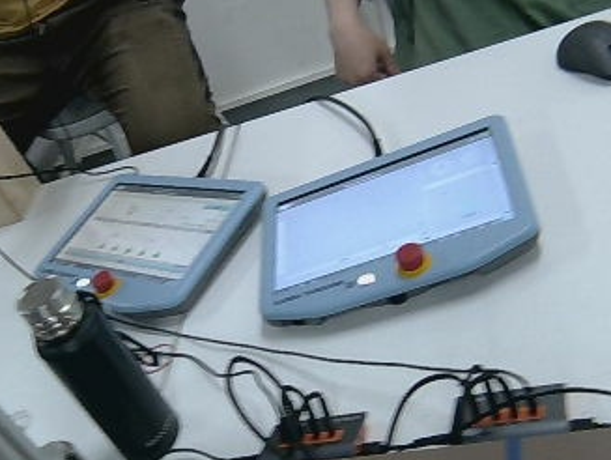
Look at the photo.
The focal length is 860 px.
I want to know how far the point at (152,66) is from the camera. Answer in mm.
1393 millimeters
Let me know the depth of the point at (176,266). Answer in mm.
946 millimeters
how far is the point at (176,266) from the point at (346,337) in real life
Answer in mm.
240 millimeters
